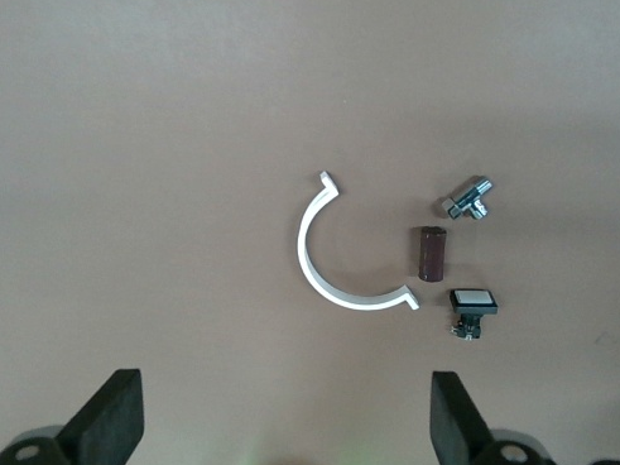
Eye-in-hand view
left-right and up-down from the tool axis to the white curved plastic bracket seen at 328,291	0.9 in to the right / 2.7 in down
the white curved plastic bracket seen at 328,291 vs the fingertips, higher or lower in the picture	higher
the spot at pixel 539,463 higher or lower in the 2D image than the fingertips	lower
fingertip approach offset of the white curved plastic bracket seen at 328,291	16.7 in
